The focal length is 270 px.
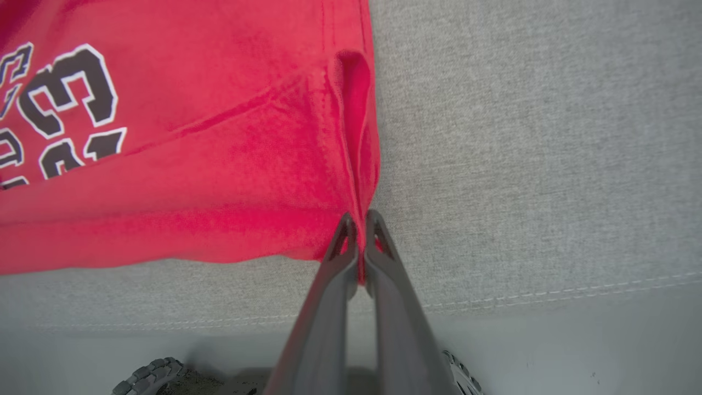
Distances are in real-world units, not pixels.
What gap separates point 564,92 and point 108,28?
22.8cm

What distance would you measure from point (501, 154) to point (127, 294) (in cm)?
24.3

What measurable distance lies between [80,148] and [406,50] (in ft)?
0.625

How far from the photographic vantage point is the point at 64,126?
0.496ft

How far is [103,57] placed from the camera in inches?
5.38

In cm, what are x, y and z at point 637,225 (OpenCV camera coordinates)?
(13.2, 1.3, 11.8)

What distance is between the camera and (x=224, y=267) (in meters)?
0.160

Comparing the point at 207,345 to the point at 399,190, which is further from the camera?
the point at 207,345

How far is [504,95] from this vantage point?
0.399ft

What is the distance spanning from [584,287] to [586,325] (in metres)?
0.023

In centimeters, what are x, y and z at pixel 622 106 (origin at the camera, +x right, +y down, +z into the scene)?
(12.0, -4.0, 11.4)

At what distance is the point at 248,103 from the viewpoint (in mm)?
127

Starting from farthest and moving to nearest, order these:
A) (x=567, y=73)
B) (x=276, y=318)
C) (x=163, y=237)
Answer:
(x=276, y=318) → (x=163, y=237) → (x=567, y=73)

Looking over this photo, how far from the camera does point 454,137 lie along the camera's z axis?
0.127m

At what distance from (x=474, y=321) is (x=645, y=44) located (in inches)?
5.99

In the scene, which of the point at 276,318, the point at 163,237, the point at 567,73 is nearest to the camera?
the point at 567,73

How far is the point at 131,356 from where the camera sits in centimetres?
19.3

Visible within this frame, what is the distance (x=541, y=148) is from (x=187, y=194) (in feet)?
0.567

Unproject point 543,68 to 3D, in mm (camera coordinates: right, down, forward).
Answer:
(87, -57, 118)

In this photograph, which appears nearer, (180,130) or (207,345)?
(180,130)

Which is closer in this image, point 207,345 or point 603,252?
point 603,252

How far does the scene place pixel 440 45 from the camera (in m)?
0.124

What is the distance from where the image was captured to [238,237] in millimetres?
136
